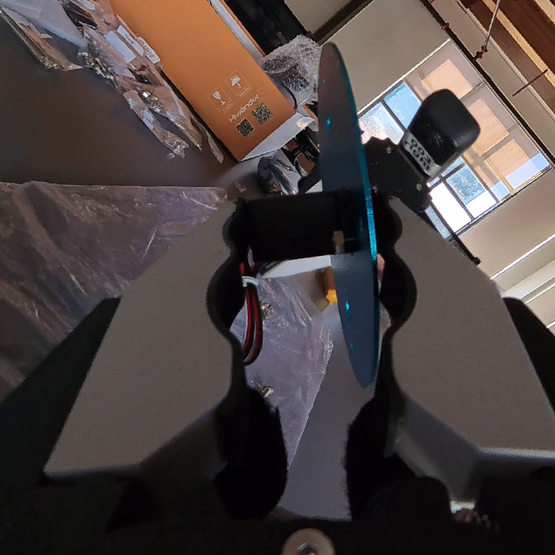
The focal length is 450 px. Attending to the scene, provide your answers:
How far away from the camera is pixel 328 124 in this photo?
0.15 meters

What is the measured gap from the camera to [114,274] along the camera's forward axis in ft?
0.70

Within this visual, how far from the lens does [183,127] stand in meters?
0.42

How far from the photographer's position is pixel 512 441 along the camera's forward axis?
6.5 centimetres

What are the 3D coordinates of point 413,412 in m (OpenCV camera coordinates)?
(0.022, 0.021, 0.070)

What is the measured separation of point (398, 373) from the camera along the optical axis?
76 mm

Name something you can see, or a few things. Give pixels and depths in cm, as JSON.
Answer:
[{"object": "round blue metal disc", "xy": [348, 229], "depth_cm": 13.0}, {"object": "small black motor block", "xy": [293, 227], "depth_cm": 13.4}]

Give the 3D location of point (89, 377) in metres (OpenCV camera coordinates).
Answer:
(-0.031, 0.016, 0.080)

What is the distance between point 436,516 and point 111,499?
42 mm

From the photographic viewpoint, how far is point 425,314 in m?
0.09

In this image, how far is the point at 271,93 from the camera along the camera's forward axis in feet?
1.55

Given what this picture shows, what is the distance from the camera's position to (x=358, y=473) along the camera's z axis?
0.943 feet
